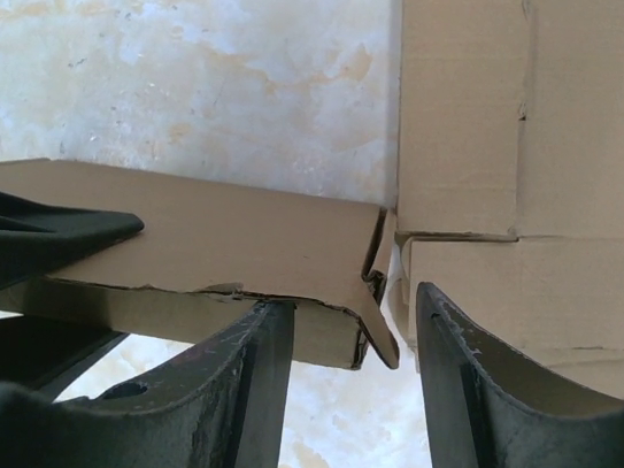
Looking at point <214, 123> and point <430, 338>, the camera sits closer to point <430, 338>.
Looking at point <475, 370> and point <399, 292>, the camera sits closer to point <475, 370>.
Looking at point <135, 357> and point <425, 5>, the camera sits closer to point <425, 5>.
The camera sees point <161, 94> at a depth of 30.2 centimetres.
